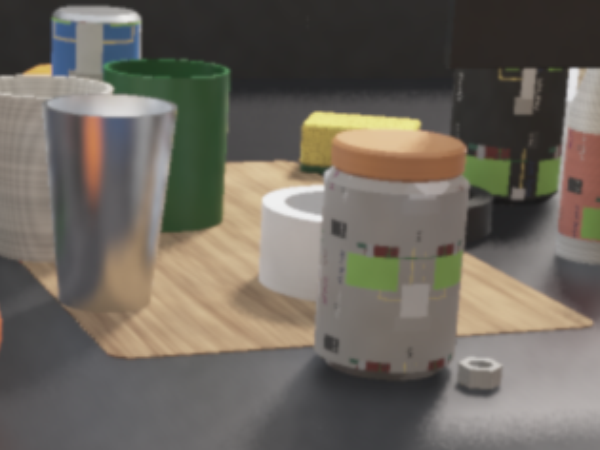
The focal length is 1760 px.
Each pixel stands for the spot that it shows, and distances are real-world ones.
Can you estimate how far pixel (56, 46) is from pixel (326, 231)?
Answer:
approx. 18.8 inches
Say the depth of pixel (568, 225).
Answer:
approx. 45.6 inches
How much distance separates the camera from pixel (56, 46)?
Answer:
approx. 51.4 inches
